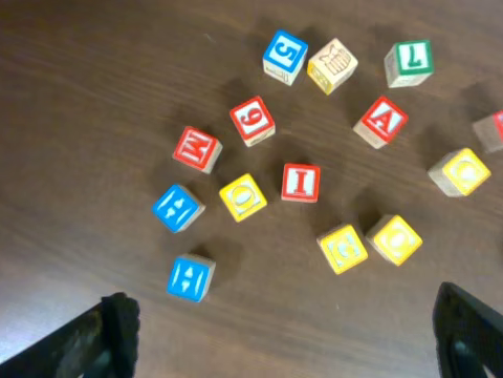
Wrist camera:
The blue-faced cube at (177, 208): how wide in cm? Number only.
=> 3.3
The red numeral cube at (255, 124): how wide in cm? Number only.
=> 2.9
